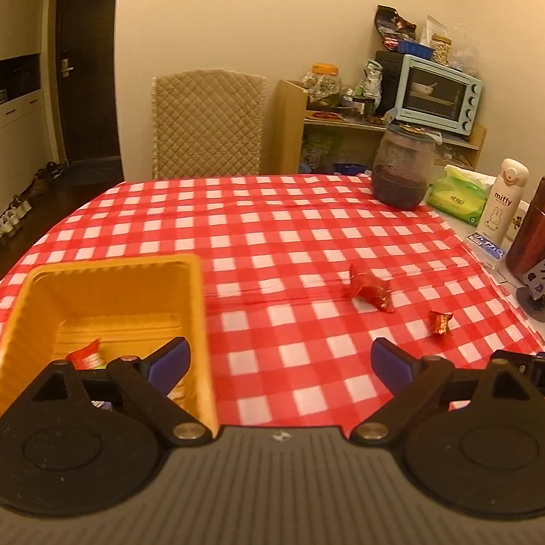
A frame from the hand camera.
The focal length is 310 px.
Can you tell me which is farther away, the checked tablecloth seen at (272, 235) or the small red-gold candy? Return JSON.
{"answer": "checked tablecloth"}
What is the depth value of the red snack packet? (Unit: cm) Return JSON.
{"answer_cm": 37.0}
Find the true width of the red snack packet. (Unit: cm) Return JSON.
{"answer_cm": 3.5}
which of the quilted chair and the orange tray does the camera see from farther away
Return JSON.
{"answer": "quilted chair"}
